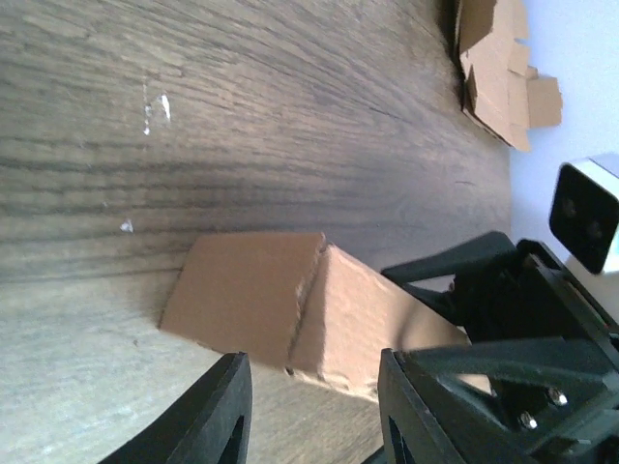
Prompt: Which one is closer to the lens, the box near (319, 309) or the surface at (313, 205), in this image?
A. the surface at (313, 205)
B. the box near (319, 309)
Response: B

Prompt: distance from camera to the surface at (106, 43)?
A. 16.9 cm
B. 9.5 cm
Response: A

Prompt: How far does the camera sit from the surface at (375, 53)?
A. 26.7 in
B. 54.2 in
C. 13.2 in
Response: C

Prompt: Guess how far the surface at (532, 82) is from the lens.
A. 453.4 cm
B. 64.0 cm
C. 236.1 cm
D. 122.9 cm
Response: B

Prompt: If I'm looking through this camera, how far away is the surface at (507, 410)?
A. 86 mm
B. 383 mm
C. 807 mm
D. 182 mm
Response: D

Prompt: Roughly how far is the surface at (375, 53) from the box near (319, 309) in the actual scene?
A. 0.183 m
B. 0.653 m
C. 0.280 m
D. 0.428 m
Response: C

